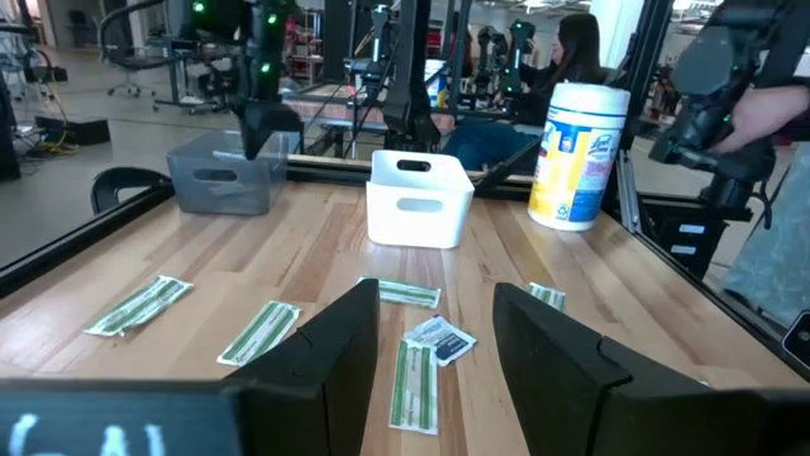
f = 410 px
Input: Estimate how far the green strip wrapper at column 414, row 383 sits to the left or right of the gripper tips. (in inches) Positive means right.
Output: -0.2
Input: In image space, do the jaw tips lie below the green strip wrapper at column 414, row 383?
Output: no
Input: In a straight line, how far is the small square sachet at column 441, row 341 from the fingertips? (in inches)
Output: 10.7
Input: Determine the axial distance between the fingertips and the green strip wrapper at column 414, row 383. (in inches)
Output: 6.5
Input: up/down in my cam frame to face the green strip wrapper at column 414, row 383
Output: down
